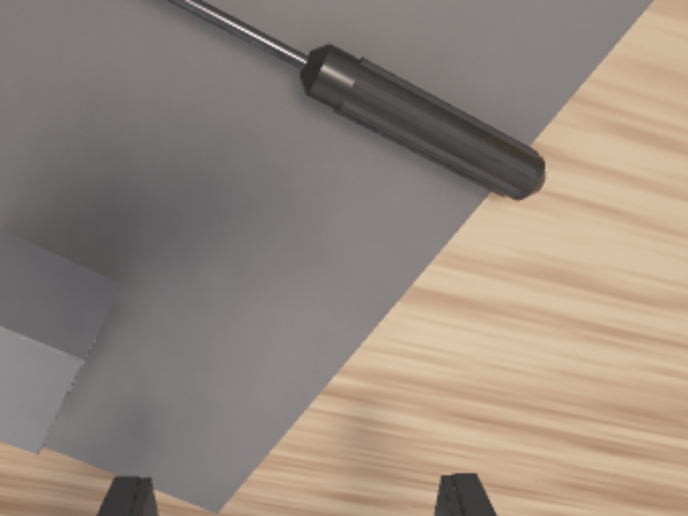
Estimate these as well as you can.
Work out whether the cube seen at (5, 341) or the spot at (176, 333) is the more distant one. I'd go with the spot at (176, 333).
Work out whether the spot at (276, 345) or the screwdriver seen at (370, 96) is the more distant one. I'd go with the spot at (276, 345).
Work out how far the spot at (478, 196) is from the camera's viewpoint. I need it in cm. The spot at (478, 196) sits about 14.7 centimetres away.
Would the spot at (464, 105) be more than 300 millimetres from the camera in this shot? no
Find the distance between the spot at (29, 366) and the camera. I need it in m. 0.122 metres or so.
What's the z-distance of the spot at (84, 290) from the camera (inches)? About 5.5 inches from the camera.
